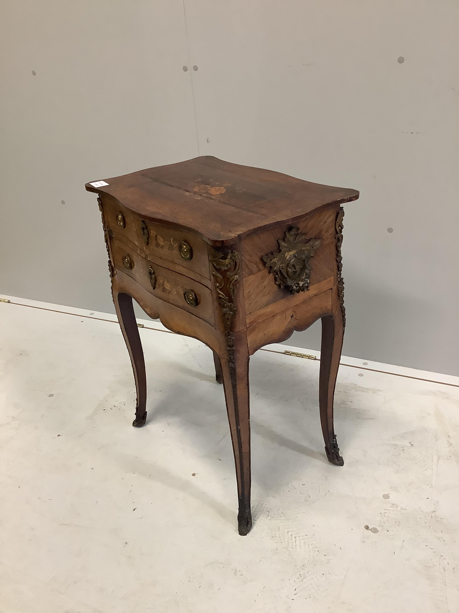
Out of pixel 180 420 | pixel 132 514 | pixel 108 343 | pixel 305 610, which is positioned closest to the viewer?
pixel 305 610

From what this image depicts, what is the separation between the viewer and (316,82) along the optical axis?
1669 millimetres

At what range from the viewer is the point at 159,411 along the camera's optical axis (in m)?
1.87

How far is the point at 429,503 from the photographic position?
1.40 meters

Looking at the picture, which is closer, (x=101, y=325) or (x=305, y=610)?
(x=305, y=610)

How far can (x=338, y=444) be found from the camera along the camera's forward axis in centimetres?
162

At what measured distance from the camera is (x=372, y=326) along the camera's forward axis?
1922mm

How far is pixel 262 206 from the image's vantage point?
47.4 inches

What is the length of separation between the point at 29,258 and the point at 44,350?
0.60 meters

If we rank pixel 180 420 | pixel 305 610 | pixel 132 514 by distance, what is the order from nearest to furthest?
pixel 305 610, pixel 132 514, pixel 180 420

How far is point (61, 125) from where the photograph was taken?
2.28 m

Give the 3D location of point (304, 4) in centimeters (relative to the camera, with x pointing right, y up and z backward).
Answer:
(22, 90, -159)

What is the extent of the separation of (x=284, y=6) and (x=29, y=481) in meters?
1.62

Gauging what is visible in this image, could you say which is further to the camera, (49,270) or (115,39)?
(49,270)

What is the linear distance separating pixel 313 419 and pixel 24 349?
4.39 feet

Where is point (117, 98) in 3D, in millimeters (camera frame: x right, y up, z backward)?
(-438, 810, -2088)

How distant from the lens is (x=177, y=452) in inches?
65.8

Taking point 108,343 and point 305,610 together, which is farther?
point 108,343

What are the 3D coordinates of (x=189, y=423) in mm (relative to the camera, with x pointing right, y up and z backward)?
(-134, -389, -1792)

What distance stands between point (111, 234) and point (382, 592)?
1.14 meters

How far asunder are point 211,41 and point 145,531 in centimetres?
153

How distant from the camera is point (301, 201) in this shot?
1217mm

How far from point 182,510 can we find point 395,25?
1.47 m
